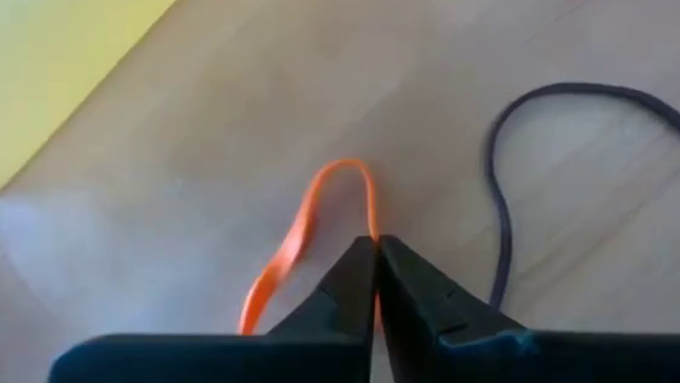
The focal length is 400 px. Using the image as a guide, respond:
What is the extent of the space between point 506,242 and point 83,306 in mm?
125

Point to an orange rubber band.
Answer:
(305, 226)

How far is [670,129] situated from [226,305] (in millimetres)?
129

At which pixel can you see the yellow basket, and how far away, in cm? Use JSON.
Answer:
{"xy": [49, 50], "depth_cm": 9.8}

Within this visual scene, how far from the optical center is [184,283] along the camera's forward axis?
0.116 m

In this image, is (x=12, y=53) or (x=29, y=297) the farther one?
(x=29, y=297)

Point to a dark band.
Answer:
[505, 236]

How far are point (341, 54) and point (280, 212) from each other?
0.158 feet

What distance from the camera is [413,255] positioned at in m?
0.092

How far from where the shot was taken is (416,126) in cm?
10.9

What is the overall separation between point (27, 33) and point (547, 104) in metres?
0.131

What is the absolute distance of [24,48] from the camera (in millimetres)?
94

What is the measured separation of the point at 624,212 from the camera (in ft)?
0.335

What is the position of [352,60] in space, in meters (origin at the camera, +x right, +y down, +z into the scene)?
(0.004, -0.037, 0.111)

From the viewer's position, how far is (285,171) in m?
0.113

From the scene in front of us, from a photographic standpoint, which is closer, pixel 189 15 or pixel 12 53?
pixel 12 53

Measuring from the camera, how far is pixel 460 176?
0.352 feet

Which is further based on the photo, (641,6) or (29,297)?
(29,297)

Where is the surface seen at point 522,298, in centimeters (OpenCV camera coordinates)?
(4.9, 2.9, 10.5)

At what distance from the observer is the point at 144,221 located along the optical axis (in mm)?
118
